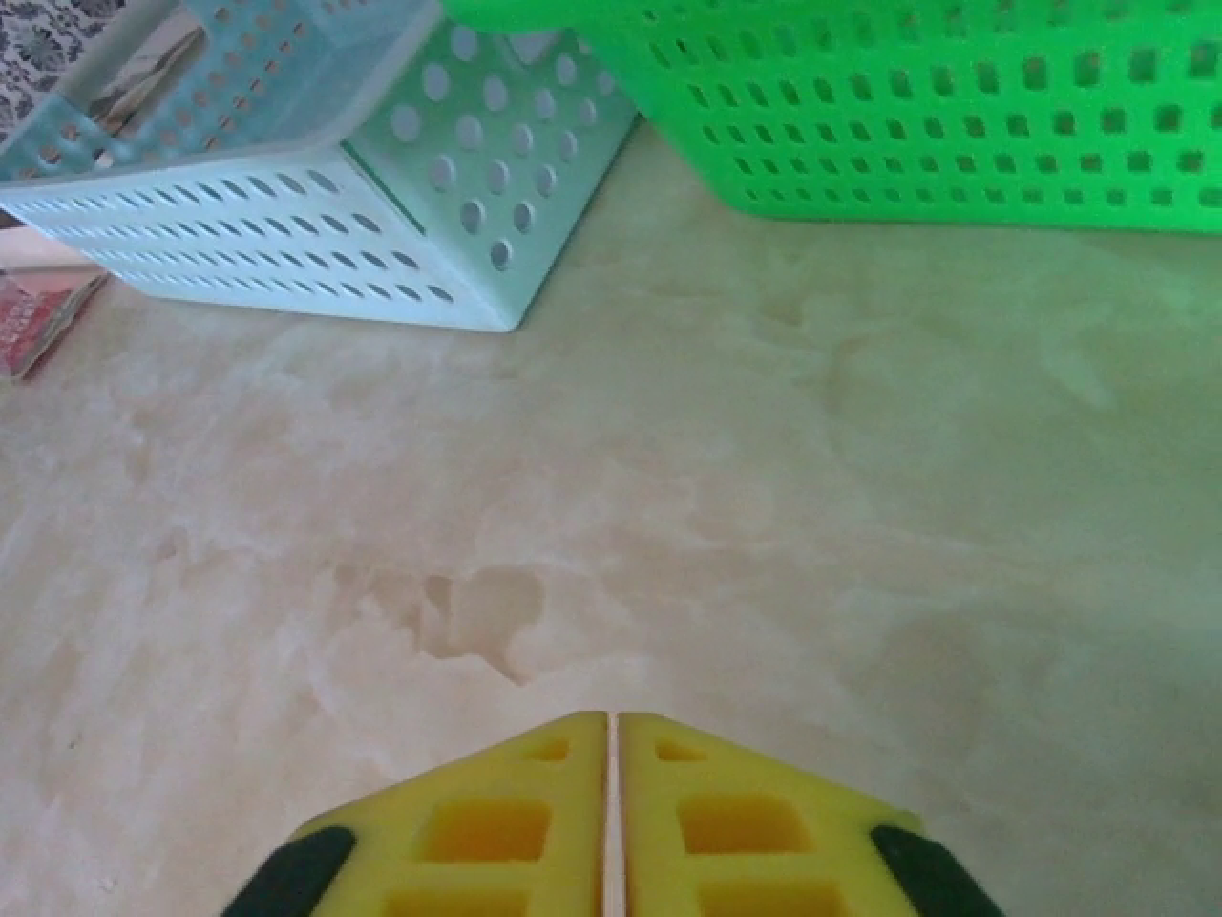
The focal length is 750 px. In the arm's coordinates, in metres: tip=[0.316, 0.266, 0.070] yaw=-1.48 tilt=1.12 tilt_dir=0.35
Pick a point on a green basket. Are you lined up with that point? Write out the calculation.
Green basket: at (1054, 113)
Going straight down, the gripper lands at: (763, 823)
Gap right in the picture: about 0.080 m
Gap up in the picture: about 0.098 m
Picture right, in the arm's axes = (cos(yaw), sin(yaw)) = (cos(-1.48), sin(-1.48)) = (0.091, -0.996)
Picture up, in the arm's axes = (-sin(yaw), cos(yaw)) = (0.996, 0.091)
Move = gap right * picture right + gap up * picture up = 0.080 * (0.091, -0.996) + 0.098 * (0.996, 0.091) = (0.105, -0.071) m
Target = tip + move = (0.316, 0.266) + (0.105, -0.071) = (0.421, 0.195) m
Distance to move = sqrt(0.105^2 + (-0.071)^2) = 0.127 m
Lined up (within 0.02 m)? 0.127 >= 0.02, so no
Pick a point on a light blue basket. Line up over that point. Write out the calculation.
Light blue basket: at (354, 157)
Going straight down, the gripper lands at: (763, 823)
Gap right in the picture: about -0.055 m
Gap up in the picture: about 0.134 m
Picture right, in the arm's axes = (cos(yaw), sin(yaw)) = (cos(-1.48), sin(-1.48)) = (0.091, -0.996)
Picture up, in the arm's axes = (-sin(yaw), cos(yaw)) = (0.996, 0.091)
Move = gap right * picture right + gap up * picture up = -0.055 * (0.091, -0.996) + 0.134 * (0.996, 0.091) = (0.128, 0.067) m
Target = tip + move = (0.316, 0.266) + (0.128, 0.067) = (0.444, 0.333) m
Distance to move = sqrt(0.128^2 + 0.067^2) = 0.144 m
Lined up already (within 0.02 m)? 0.144 >= 0.02, so no
